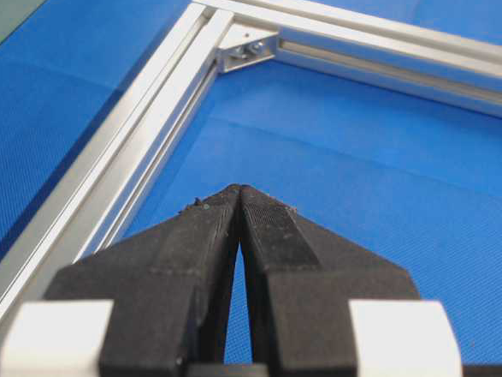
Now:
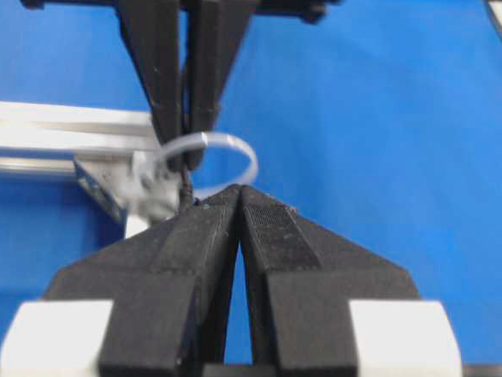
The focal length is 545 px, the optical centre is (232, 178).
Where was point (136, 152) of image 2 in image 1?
out of view
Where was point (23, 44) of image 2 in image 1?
[471, 5]
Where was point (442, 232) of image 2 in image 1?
out of view
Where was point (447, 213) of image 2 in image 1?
out of view
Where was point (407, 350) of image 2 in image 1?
on the gripper
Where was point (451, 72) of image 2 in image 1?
out of view
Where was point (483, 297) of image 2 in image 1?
out of view
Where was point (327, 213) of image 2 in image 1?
out of view
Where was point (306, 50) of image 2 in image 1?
out of view
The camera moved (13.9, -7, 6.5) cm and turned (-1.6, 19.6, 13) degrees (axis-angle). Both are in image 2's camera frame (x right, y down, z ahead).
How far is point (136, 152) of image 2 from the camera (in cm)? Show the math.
Match in image 1: out of view, so can't triangulate
Estimated depth ~ 28.2 cm
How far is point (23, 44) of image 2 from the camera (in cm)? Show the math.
Match in image 1: (471, 5)
Lens distortion: small
Without the rotation = (471, 5) rotated by (1.6, -19.6, -13) degrees = (231, -25)
Disparity in x = 231 - 23 = 208 px
Pixels from centre = 231 - 232 = -1 px
Depth = (focal length * move right - pixels from centre * move ahead) / disparity = (545 * 13.9 - (-1) * 6.5) / 208 = (7575.5 - (-6.5)) / 208 = 7582 / 208 = 36.5 cm
